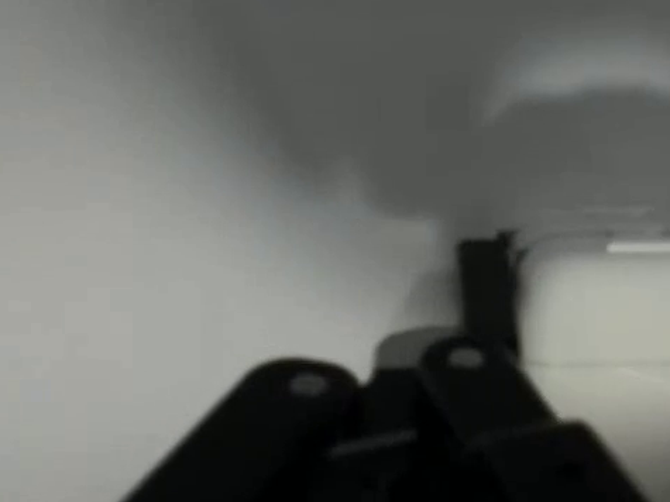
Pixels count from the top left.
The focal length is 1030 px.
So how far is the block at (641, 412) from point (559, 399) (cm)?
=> I get 1.3 centimeters.
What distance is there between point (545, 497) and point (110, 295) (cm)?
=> About 11.1 centimeters, straight-line.
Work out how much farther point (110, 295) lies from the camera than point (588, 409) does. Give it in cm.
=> Point (110, 295) is farther by 3.0 centimeters.
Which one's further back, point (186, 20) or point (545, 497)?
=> Point (186, 20), by depth.
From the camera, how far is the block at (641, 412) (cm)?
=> I'd estimate 15.5 centimeters.
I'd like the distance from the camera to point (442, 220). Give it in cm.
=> Roughly 17.9 centimeters from the viewpoint.
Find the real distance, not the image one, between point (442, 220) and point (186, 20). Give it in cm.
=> They're about 5.4 centimeters apart.
